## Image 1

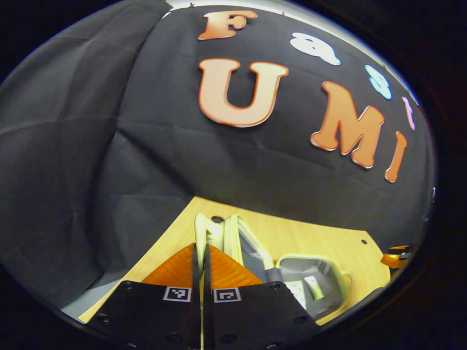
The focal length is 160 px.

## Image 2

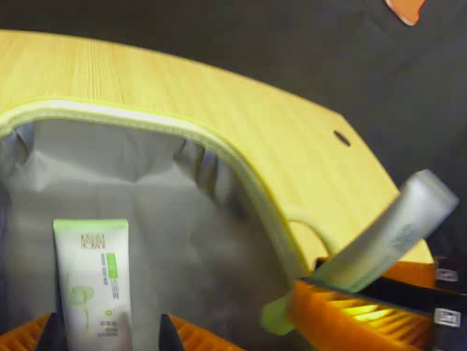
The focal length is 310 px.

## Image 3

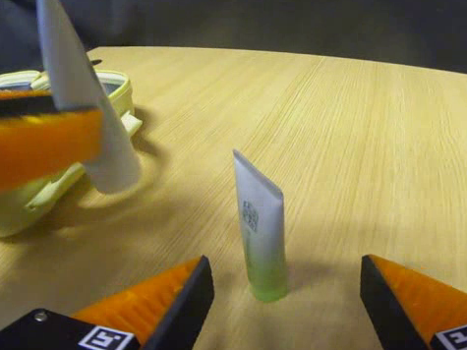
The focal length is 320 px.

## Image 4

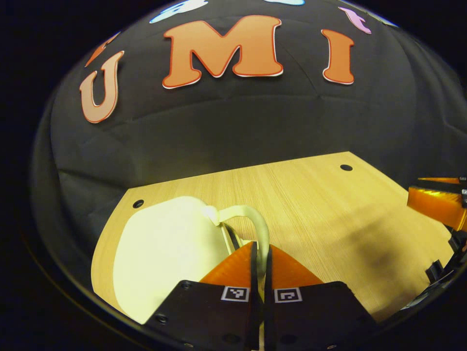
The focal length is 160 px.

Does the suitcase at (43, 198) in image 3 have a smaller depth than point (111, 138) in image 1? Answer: yes
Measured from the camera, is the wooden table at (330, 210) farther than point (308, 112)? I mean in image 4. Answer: no
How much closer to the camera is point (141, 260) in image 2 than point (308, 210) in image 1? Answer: 47.7 centimeters
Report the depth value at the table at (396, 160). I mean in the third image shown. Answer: 29.2 centimeters
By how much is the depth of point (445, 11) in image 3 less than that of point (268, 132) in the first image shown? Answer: 21.9 centimeters
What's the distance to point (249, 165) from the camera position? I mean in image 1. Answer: 64.4 centimeters
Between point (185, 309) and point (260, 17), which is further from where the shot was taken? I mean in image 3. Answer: point (260, 17)
